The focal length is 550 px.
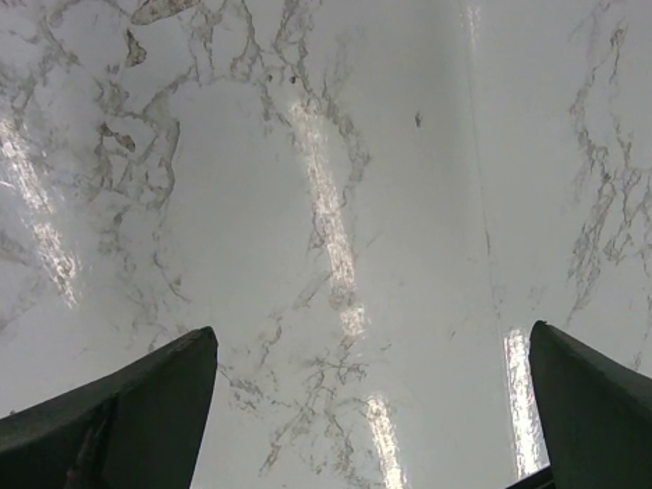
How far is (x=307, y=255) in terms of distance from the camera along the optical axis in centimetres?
23.9

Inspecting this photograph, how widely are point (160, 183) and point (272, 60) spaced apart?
62 millimetres

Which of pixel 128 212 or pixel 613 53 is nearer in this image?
pixel 128 212

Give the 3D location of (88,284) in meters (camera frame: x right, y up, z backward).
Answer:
(-0.090, -0.016, -0.215)

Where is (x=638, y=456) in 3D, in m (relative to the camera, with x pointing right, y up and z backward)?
(0.050, -0.034, -0.082)

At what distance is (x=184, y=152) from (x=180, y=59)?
0.108ft

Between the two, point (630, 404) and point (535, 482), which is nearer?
point (630, 404)

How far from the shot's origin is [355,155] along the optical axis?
233mm

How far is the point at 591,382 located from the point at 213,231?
0.523 ft

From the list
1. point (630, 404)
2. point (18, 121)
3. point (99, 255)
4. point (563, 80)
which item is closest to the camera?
point (630, 404)

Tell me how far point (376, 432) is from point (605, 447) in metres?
0.197

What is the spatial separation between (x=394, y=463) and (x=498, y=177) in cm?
16.2

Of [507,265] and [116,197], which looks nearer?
[116,197]

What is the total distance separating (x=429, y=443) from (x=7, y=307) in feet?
0.699

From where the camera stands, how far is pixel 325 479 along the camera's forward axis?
0.918 feet

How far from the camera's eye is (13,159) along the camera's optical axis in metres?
0.196

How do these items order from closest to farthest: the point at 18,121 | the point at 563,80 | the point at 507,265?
1. the point at 18,121
2. the point at 563,80
3. the point at 507,265

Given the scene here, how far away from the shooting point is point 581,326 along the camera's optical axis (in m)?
0.306

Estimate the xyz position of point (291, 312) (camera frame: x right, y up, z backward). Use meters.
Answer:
(-0.015, -0.031, -0.245)

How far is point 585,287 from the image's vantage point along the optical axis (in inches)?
11.70

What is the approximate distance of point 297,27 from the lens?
8.31 inches

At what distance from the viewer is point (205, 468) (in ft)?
0.837

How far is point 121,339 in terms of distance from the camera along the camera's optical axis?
0.225 metres
